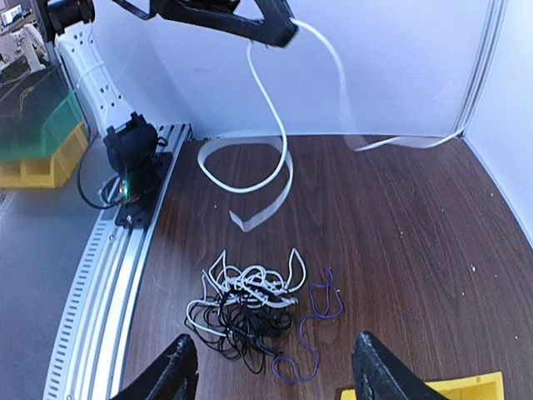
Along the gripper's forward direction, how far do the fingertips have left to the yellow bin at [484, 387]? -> about 3.8 centimeters
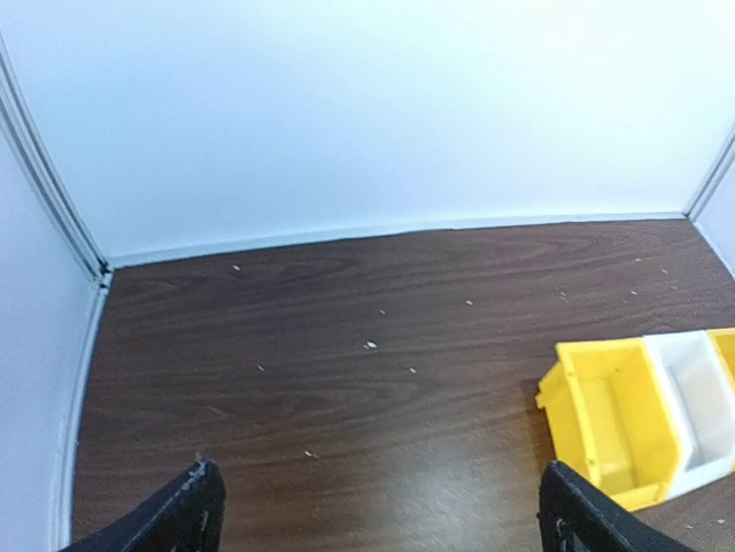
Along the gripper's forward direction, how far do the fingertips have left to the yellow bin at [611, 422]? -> about 21.7 centimeters
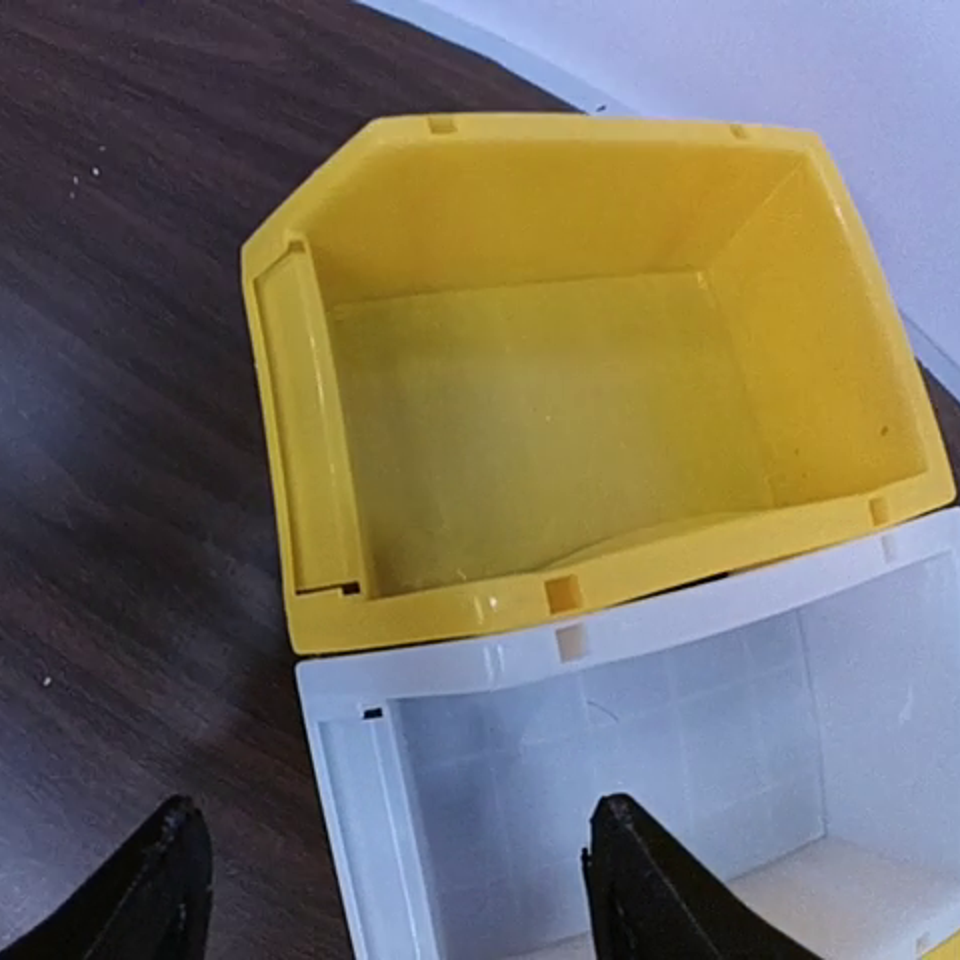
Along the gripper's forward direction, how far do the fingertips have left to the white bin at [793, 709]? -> about 9.0 centimeters
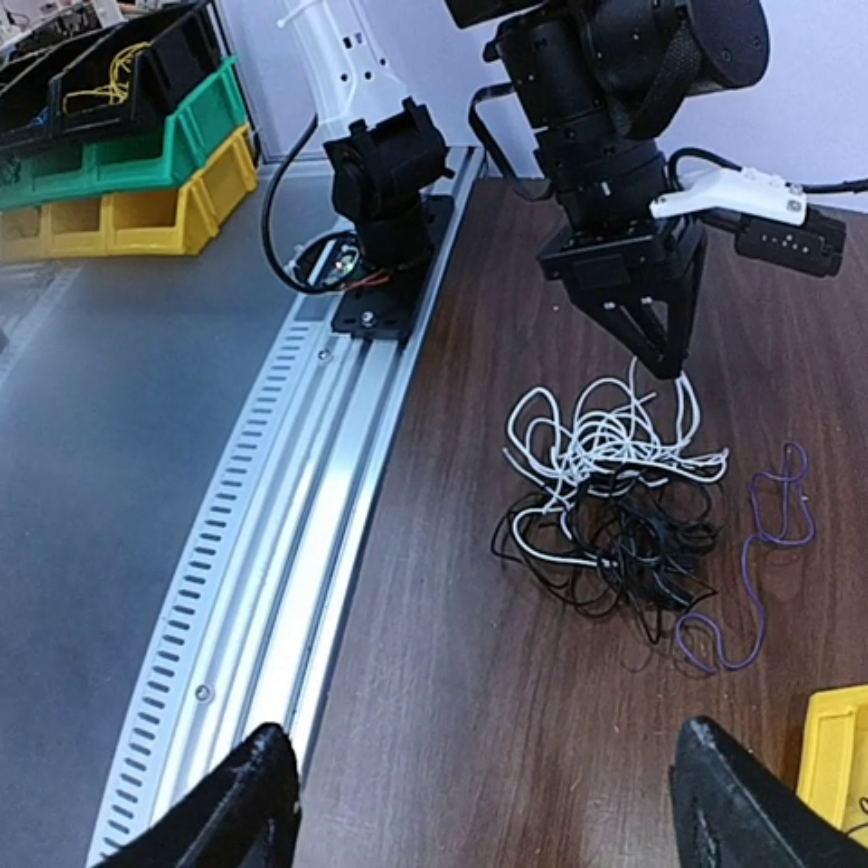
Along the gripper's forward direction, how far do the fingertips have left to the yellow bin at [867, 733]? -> about 12.1 centimeters
